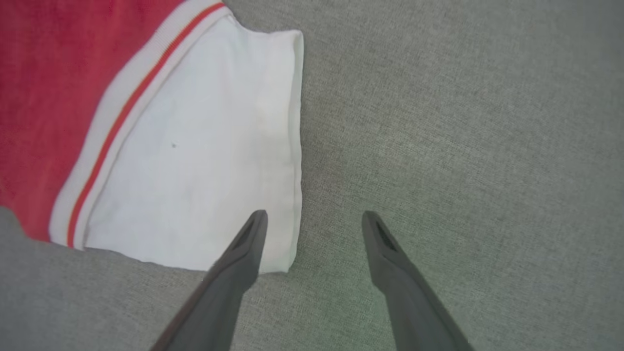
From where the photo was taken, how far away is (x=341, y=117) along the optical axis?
0.441 feet

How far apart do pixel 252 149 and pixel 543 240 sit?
176 mm

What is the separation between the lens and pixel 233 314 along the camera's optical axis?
7.3 centimetres

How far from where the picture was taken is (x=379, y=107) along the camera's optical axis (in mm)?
136

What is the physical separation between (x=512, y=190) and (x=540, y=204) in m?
0.021

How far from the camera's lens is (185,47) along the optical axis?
134mm

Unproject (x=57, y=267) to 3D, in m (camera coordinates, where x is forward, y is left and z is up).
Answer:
(0.134, 0.149, -0.054)

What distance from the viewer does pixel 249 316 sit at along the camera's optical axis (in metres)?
0.132

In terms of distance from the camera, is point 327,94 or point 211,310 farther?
point 327,94

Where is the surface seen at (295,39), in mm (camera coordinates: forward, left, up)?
(136, 9, 77)

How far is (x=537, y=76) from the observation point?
146mm

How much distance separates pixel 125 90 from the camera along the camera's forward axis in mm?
131

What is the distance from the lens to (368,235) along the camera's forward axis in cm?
9.5

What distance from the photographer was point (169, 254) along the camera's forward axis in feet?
0.430

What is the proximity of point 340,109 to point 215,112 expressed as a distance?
69mm

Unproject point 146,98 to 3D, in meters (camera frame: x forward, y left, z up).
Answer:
(0.132, 0.091, 0.042)

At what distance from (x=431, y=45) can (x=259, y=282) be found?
6.67 inches

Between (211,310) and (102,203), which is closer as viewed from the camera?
(211,310)

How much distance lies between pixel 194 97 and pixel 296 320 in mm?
135

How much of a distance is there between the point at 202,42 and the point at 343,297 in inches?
6.41
